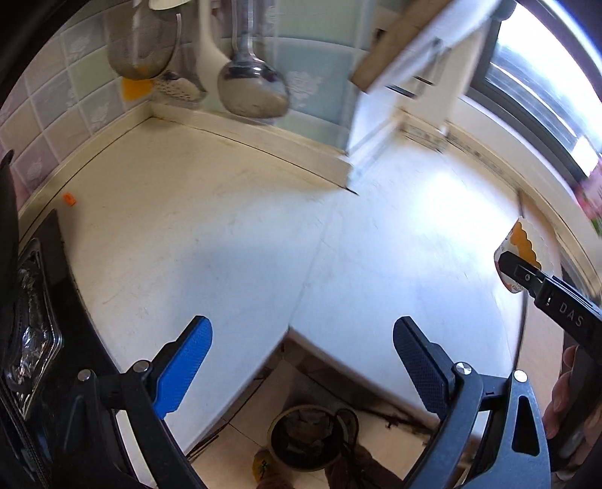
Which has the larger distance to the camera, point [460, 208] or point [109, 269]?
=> Point [460, 208].
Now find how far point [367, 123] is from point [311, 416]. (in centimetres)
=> 81.4 cm.
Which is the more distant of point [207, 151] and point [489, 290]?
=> Point [207, 151].
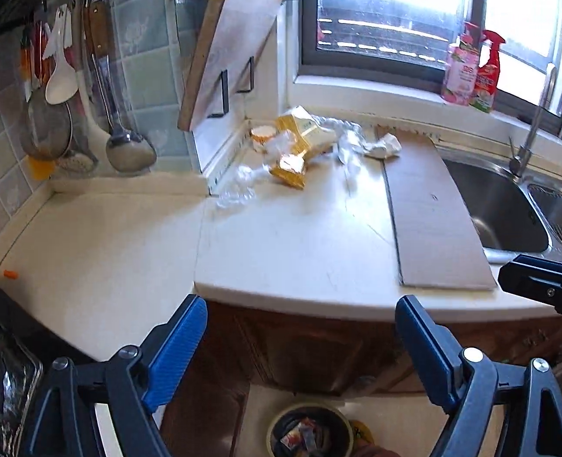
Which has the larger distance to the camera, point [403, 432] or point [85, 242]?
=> Point [403, 432].
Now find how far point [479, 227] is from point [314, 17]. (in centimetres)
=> 79.2 cm.
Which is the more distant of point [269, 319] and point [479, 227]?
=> Point [479, 227].
